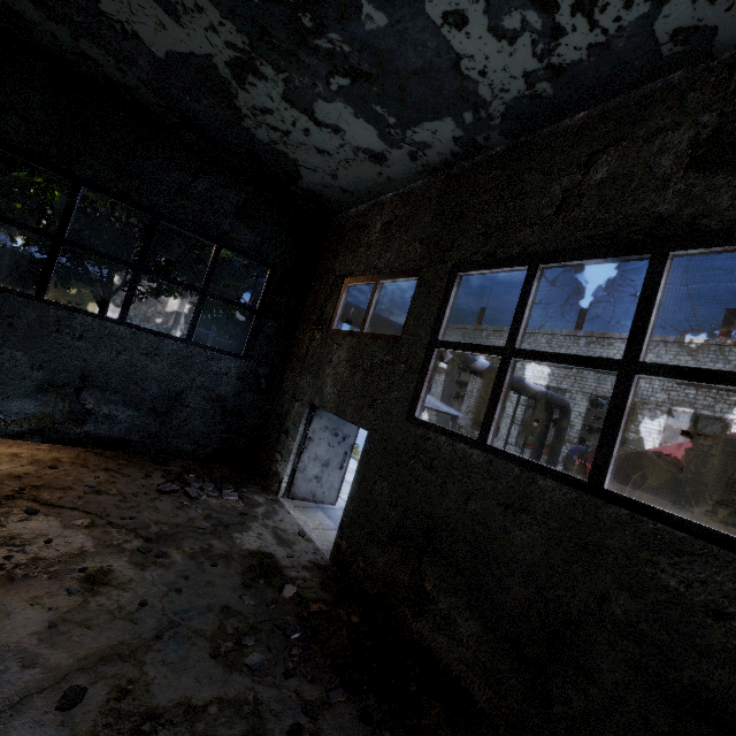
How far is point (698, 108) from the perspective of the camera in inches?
137

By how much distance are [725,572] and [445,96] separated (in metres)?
5.71

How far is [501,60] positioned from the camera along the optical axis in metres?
4.16

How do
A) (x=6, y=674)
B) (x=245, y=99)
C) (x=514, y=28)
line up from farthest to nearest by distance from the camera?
(x=245, y=99) → (x=514, y=28) → (x=6, y=674)

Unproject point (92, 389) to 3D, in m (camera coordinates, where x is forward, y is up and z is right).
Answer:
(7.45, -0.43, -5.58)

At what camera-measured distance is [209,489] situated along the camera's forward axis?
7.19 metres

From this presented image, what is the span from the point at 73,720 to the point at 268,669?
1.55 m

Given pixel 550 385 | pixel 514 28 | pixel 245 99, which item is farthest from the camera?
pixel 550 385

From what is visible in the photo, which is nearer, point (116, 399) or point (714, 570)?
point (714, 570)

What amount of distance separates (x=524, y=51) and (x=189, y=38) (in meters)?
4.60

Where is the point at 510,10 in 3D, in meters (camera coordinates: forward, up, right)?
(3.64, 3.53, 1.40)

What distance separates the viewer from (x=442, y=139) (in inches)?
224

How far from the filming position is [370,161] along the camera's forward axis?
682 cm

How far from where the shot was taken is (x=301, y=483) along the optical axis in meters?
8.23

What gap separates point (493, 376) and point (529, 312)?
39.3ft

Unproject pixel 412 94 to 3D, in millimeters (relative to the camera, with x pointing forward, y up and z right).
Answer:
(5016, 3723, 603)

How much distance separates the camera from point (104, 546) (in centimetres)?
469

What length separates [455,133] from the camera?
548 centimetres

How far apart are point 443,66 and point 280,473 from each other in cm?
771

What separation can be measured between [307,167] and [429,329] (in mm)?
4701

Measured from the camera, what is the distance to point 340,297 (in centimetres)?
831

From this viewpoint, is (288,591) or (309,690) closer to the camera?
(309,690)
